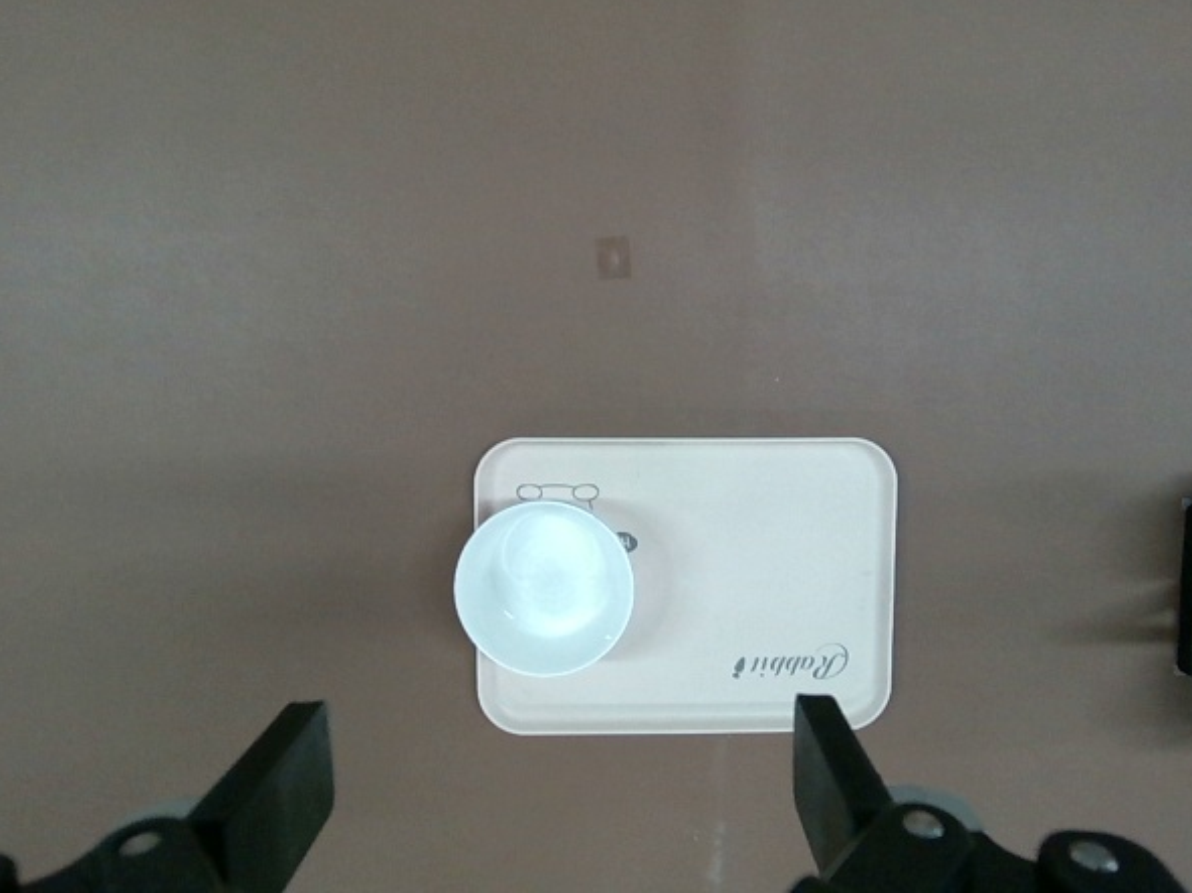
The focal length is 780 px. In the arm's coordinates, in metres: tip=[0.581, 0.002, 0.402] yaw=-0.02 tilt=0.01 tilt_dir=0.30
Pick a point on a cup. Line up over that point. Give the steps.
Cup: pixel (543, 589)
Going straight down, the gripper lands at: (599, 455)
Gap right in the picture ~ -0.042 m
Gap up in the picture ~ -0.094 m
Picture right, in the arm's axes = (cos(yaw), sin(yaw)) = (cos(-0.02), sin(-0.02)) = (1.000, -0.020)
Picture up, in the arm's axes = (-sin(yaw), cos(yaw)) = (0.020, 1.000)
Move = gap right * picture right + gap up * picture up = -0.042 * (1.000, -0.020) + (-0.094) * (0.020, 1.000) = (-0.044, -0.093) m
Goal = tip + move = (0.581, 0.002) + (-0.044, -0.093) = (0.537, -0.091) m
Length of the move = sqrt((-0.044)**2 + (-0.093)**2) = 0.103 m
Lined up before the move (within 0.02 m)? 0.103 >= 0.02, so no
